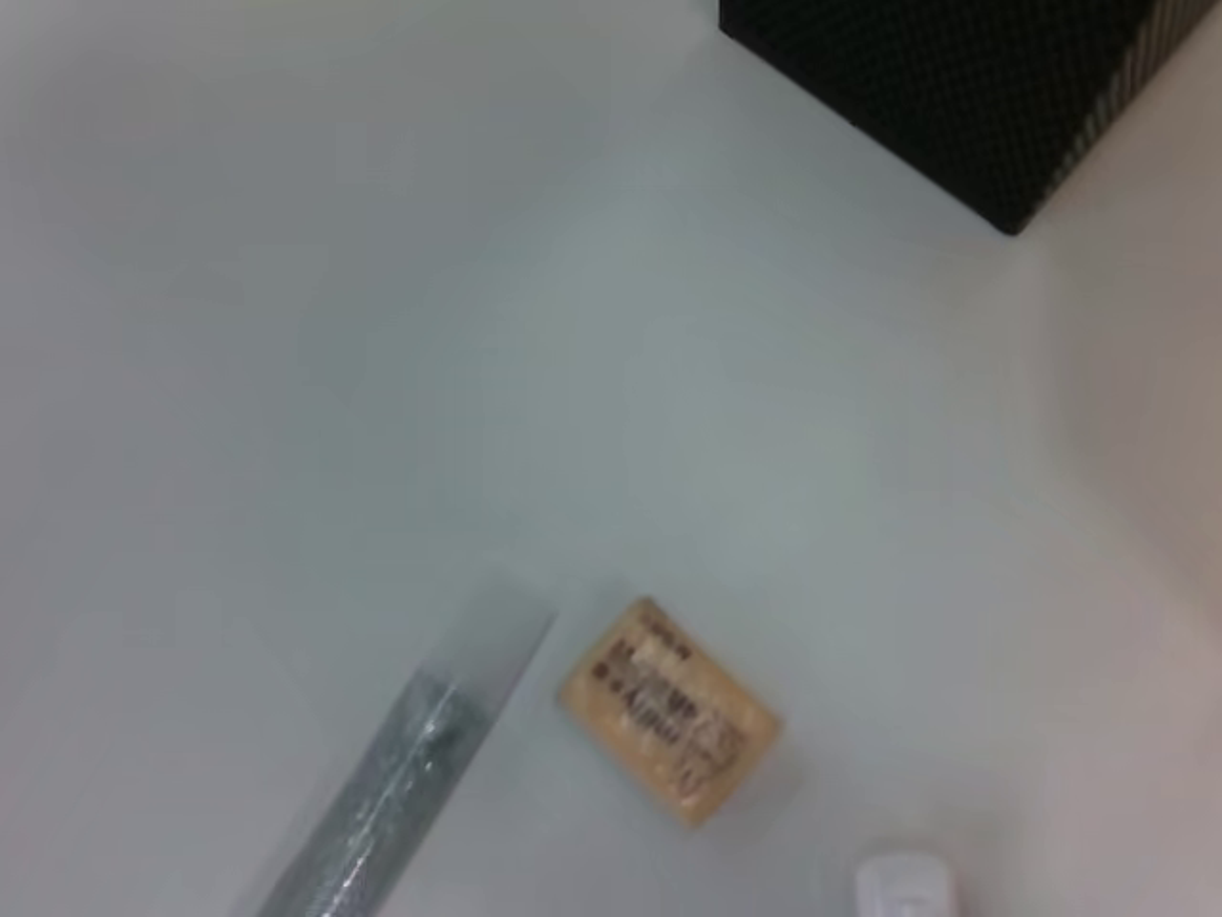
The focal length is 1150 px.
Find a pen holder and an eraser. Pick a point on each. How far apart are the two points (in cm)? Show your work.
Pen holder: pixel (957, 77), depth ≈ 18.8 cm
Eraser: pixel (669, 709), depth ≈ 18.6 cm
Offset across the image ≈ 11.2 cm
Depth offset = 18.8 - 18.6 = 0.2 cm
Distance = sqrt(offset across the image^2 + depth offset^2) = sqrt(11.2^2 + 0.2^2) = 11.2 cm
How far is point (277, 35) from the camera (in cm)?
23.3
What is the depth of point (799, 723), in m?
0.195
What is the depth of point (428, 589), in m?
0.204
